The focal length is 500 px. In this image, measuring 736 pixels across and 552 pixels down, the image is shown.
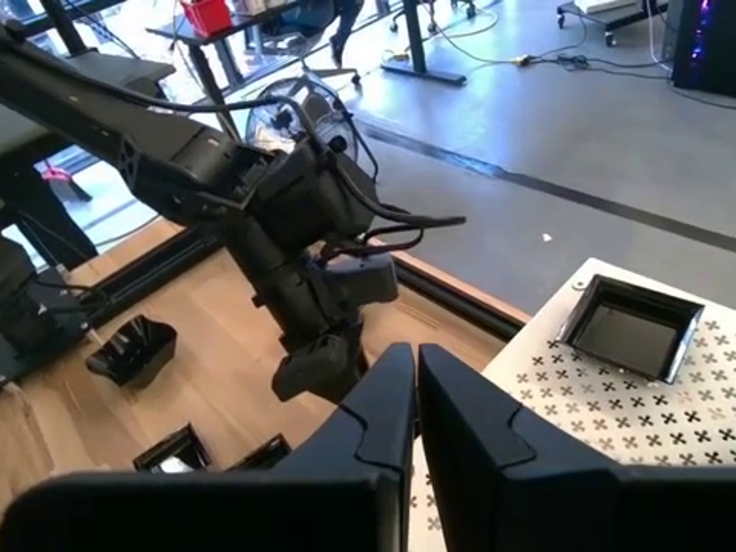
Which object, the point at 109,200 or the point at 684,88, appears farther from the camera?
the point at 109,200

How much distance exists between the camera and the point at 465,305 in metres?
0.532

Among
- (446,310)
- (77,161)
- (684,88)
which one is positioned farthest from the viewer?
(77,161)

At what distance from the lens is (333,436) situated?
65 mm

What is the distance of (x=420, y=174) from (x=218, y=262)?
6.080ft

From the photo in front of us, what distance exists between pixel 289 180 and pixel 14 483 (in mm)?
449

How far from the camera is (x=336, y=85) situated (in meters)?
3.517

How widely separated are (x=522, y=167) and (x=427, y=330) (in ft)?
6.426

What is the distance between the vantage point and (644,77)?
267.2 cm

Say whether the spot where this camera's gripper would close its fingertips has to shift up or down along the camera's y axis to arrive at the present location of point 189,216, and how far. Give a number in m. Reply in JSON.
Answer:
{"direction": "up", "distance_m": 0.062}

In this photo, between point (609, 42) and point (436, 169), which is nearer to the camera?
point (436, 169)

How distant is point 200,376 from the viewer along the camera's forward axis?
1.849 feet

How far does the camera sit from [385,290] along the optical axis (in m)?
0.413

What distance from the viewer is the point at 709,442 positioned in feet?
0.772

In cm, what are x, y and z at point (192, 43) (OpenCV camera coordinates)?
(-77.8, -102.9, 219.1)

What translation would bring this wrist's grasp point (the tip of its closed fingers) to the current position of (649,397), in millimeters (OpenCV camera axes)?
(137, 46, 151)

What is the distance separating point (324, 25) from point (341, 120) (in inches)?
40.68

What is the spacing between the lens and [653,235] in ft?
5.857

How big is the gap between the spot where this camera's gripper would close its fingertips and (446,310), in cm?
44.8

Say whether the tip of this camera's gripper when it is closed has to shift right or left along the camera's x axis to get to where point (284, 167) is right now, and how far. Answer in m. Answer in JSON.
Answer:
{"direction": "left", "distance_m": 0.070}

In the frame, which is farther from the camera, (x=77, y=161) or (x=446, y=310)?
(x=77, y=161)

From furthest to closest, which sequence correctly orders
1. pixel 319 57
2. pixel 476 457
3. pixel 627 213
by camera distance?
pixel 319 57
pixel 627 213
pixel 476 457

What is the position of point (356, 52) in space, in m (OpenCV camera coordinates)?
(-0.085, -1.645, 3.650)

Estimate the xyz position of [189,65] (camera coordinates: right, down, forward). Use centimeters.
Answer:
(-99.5, -117.4, 275.7)

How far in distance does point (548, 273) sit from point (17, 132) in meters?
1.565

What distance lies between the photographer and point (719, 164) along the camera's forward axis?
1.995m

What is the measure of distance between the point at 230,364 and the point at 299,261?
9.27 inches
